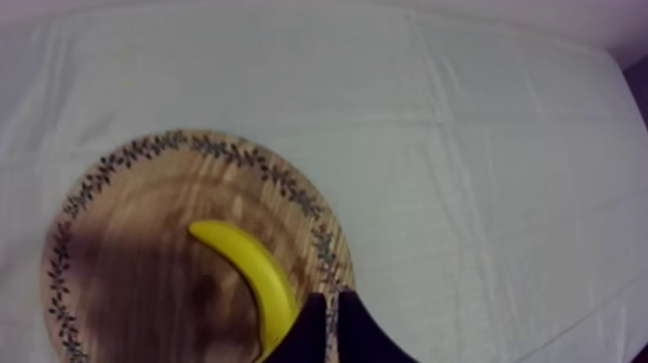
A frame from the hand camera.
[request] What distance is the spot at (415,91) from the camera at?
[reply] Roughly 19.4 in
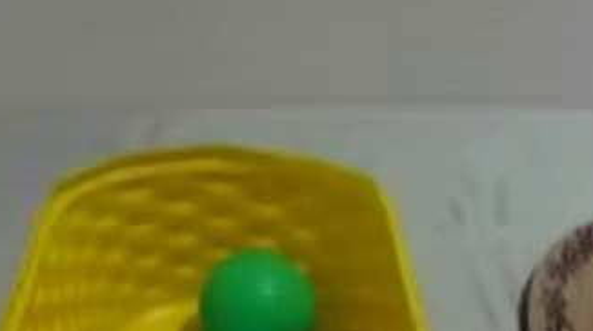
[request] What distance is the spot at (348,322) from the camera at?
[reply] Roughly 15.4 in
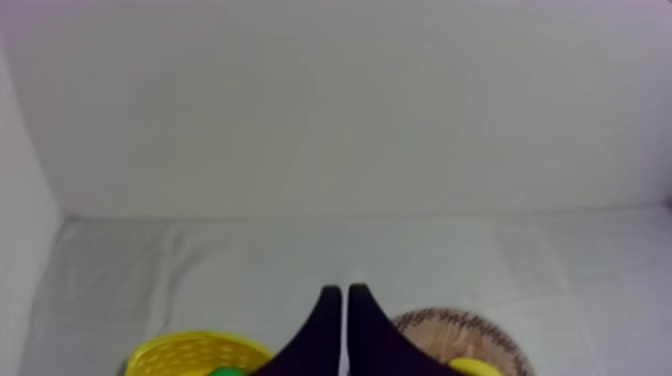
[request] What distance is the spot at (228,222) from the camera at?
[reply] Roughly 28.7 in
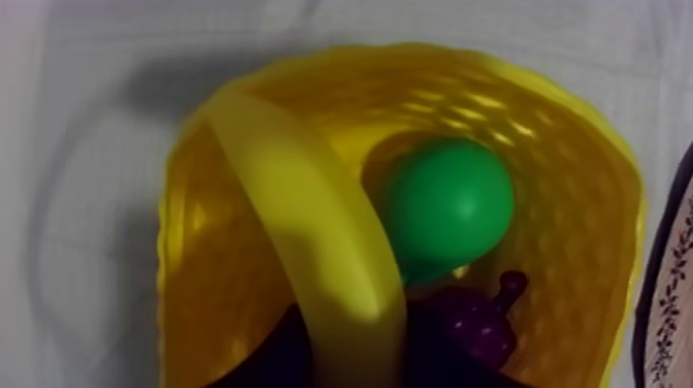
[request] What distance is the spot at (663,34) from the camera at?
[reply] Roughly 8.4 in
